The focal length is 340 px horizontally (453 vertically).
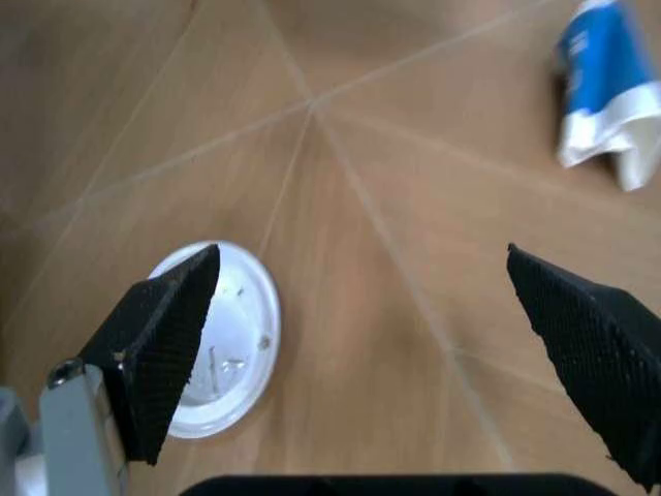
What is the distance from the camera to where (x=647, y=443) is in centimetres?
7.1

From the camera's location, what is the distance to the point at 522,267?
11.1 centimetres

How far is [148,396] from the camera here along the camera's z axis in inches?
2.97

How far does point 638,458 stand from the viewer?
73 mm

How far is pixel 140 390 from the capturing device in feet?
0.238

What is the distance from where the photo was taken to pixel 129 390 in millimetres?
69

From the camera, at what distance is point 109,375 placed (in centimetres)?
6.9
